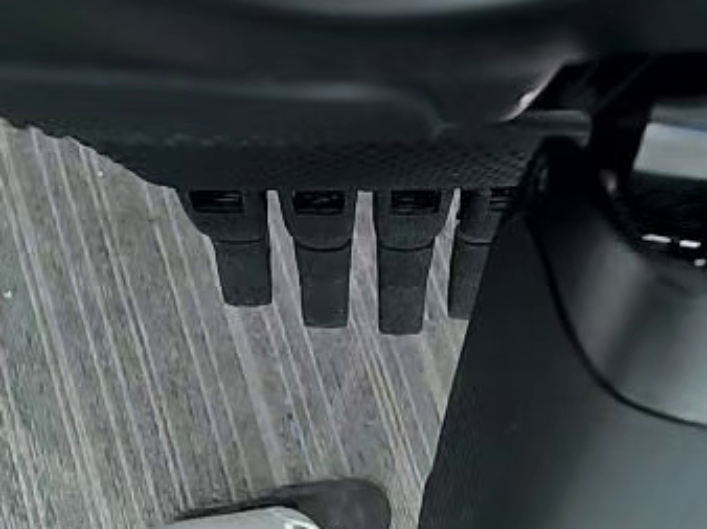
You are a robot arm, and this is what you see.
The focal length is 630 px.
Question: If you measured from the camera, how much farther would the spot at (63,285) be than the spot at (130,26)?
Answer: 19.4 inches

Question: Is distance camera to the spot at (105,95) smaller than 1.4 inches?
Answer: no

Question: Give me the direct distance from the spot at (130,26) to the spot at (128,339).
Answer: 20.7 inches

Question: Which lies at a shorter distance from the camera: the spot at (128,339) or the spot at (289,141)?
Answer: the spot at (289,141)

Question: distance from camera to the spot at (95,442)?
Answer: 20.5 inches

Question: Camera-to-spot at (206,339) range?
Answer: 21.9 inches

